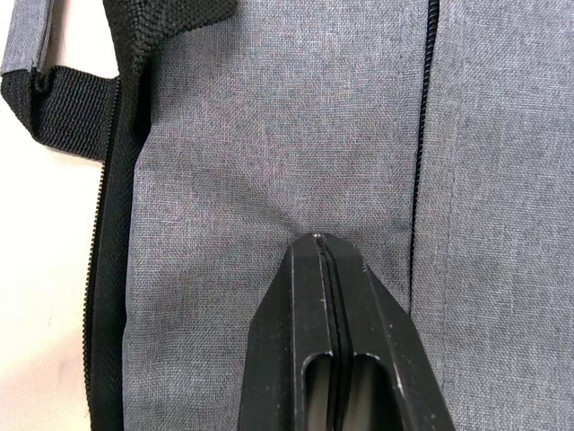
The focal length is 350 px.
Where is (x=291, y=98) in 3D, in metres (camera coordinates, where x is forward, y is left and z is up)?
(0.096, -0.002, 0.032)

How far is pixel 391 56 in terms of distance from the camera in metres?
0.095

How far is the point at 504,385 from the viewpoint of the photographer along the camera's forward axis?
89mm

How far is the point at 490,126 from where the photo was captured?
93 mm

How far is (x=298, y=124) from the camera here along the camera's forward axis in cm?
9.6

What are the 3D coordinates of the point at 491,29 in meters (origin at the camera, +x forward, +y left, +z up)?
(0.094, -0.056, 0.051)

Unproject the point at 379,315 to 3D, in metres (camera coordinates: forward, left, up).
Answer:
(0.065, -0.017, -0.018)

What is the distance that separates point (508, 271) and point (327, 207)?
0.164 ft

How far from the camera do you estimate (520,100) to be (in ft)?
0.306

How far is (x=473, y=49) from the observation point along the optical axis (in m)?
0.094

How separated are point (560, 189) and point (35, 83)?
0.515ft

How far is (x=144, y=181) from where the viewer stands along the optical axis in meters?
0.096

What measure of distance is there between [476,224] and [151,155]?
0.089m

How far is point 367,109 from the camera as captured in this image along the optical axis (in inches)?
3.77

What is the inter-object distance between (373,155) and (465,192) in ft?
0.085

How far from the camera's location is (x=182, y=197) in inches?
3.77

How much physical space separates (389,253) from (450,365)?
0.106ft

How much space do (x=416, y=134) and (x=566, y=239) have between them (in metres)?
0.048
